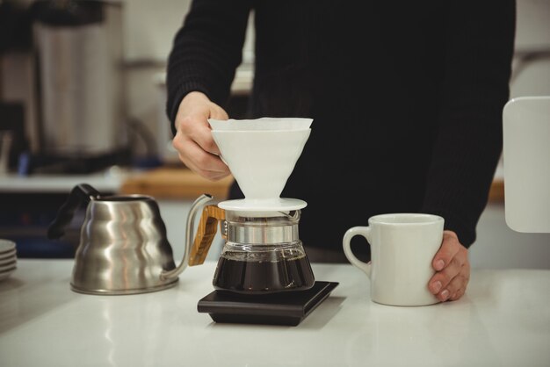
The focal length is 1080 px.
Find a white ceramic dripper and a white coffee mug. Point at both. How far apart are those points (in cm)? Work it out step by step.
White ceramic dripper: pixel (261, 159), depth: about 122.8 cm
White coffee mug: pixel (399, 256), depth: about 129.3 cm
Gap across the image: about 20.0 cm
Depth gap = 129.3 - 122.8 = 6.5 cm
Total distance = sqrt(gap across the image^2 + depth gap^2) = sqrt(20.0^2 + 6.5^2) = 21.0 cm
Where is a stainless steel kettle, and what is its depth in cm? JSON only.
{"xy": [119, 243], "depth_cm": 139.1}
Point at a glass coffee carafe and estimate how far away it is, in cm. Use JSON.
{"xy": [263, 255], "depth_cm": 125.2}
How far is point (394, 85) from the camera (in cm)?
167.0
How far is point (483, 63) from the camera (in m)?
1.551
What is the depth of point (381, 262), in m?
1.306
